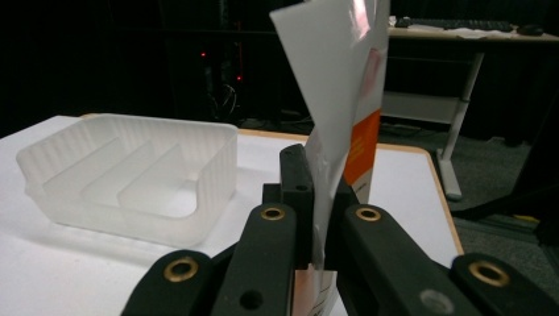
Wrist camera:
1. Between the packet at column 343, row 119 and the spot at column 191, row 42, what's closest to the camera?
A. the spot at column 191, row 42 B. the packet at column 343, row 119
B
2. Give me the range from the camera to the spot at column 33, row 211.
A. 37.4 cm B. 21.5 cm
A
3. Who's farther from the camera here, the spot at column 381, row 195 or the spot at column 272, row 140?
A. the spot at column 381, row 195 B. the spot at column 272, row 140
B
4. State how much farther from the camera the spot at column 452, row 102 is than the spot at column 143, row 121.
A. 111.2 cm B. 185.2 cm
A
5. Work out how far the spot at column 452, row 102 is from the packet at column 343, row 119.
A. 79.6 cm B. 376.8 cm C. 36.6 cm D. 173.2 cm
D
6. Looking at this photo, what's the depth of the spot at column 114, row 238?
A. 70.2 cm B. 32.9 cm C. 320.4 cm D. 150.0 cm
B
7. Please determine how far apart the spot at column 191, row 42 and the spot at column 272, row 140 are.
A. 71.7 cm B. 121.4 cm C. 42.4 cm
B
8. In the actual world, the spot at column 33, row 211 is how far from the spot at column 381, row 195?
A. 46.3 cm B. 95.4 cm C. 196.6 cm
A
